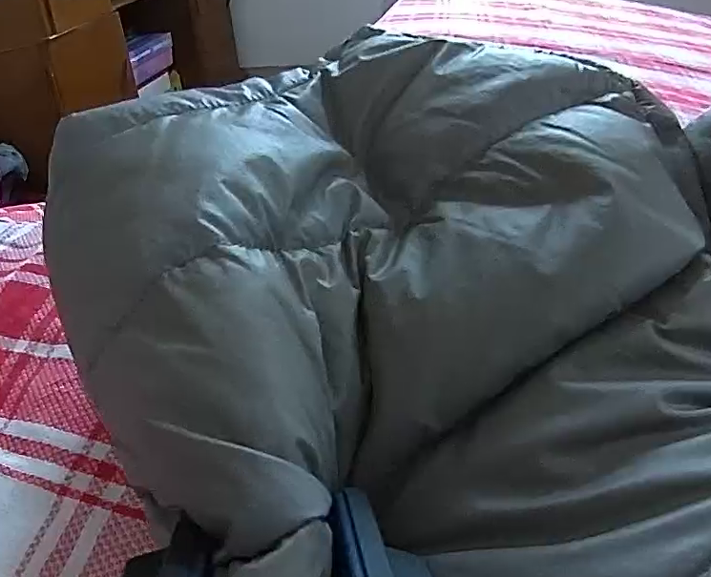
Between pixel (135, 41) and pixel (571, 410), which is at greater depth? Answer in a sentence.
Of pixel (135, 41) and pixel (571, 410), the one with the larger depth is pixel (135, 41).
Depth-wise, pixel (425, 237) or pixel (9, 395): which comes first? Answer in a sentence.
Of pixel (425, 237) and pixel (9, 395), the shallower in depth is pixel (425, 237).
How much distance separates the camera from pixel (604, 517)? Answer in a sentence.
In camera coordinates, pixel (604, 517) has a depth of 10.1cm.
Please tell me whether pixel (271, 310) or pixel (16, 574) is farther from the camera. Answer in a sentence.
As for pixel (271, 310) and pixel (16, 574), the farther away is pixel (16, 574).
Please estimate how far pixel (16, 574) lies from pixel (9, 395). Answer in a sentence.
A string stretched from pixel (16, 574) to pixel (9, 395) would measure 9.2cm.
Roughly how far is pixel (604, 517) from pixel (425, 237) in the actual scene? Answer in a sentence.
The segment joining pixel (604, 517) and pixel (425, 237) has a length of 7.4cm.
